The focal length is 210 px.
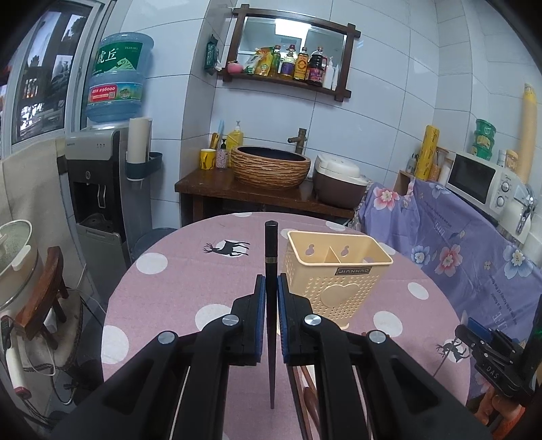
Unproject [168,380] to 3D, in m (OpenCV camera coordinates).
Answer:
(-0.032, 0.048, 0.045)

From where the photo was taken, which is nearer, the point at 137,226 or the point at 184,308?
the point at 184,308

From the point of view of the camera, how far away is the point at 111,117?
0.524 metres

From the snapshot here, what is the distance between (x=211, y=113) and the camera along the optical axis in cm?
107.2

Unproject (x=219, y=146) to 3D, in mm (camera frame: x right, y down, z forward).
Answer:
(-307, -475, 1121)

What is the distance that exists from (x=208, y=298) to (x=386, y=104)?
1.416m

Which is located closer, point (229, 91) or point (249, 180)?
point (249, 180)

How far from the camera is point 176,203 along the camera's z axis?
0.920 metres

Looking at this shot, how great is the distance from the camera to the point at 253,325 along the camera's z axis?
0.073 meters

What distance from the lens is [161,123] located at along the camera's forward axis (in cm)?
73.6

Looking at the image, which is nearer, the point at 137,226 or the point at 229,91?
the point at 137,226

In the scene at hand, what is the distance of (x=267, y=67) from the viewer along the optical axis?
87.6cm

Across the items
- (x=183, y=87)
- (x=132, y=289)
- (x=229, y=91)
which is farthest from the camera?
(x=229, y=91)

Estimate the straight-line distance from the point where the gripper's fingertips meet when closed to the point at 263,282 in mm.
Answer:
22

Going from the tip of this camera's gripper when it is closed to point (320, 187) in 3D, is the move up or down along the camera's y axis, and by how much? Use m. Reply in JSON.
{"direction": "up", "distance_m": 0.200}

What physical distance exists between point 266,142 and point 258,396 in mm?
1206

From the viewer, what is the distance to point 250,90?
1.013 meters

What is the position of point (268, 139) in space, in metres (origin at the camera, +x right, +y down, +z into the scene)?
(-0.017, -0.524, 1.157)

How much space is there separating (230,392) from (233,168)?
34.01 inches

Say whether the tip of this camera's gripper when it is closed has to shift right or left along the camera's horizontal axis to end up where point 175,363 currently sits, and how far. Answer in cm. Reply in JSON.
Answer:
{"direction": "left", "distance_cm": 3.3}

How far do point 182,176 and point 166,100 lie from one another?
0.371 m

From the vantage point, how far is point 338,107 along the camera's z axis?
105.1 centimetres

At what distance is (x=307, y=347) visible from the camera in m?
0.063

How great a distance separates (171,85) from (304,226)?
0.806m

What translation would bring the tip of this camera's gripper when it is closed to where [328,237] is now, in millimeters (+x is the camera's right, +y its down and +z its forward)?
(82, -20, 162)

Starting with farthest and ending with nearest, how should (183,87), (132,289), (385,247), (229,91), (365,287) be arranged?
1. (229,91)
2. (183,87)
3. (385,247)
4. (132,289)
5. (365,287)

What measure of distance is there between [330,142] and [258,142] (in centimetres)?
43.5
